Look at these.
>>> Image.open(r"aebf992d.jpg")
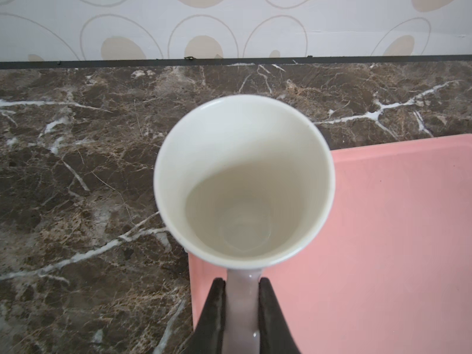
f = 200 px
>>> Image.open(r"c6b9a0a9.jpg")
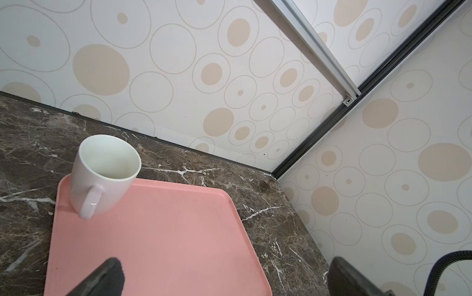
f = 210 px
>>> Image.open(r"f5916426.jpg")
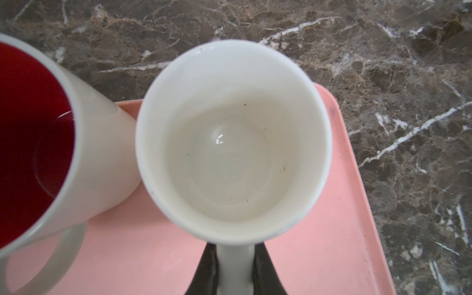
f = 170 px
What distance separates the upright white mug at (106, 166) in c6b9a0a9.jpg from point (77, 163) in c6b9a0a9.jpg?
Approximately 6.9 cm.
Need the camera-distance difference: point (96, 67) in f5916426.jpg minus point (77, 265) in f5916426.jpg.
Approximately 3.4 cm.
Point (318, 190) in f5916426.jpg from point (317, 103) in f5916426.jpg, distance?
Approximately 3.4 cm.
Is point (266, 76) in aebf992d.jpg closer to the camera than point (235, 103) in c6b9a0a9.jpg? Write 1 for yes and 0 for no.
1
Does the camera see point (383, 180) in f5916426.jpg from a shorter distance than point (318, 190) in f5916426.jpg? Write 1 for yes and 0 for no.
0
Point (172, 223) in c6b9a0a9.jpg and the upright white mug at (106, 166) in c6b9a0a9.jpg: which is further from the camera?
Point (172, 223) in c6b9a0a9.jpg.
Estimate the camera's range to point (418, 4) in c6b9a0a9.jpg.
Approximately 65.4 cm.
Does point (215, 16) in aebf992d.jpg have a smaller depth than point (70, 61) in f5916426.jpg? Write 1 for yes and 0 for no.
0
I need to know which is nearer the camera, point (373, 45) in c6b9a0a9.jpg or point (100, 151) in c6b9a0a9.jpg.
Point (100, 151) in c6b9a0a9.jpg.
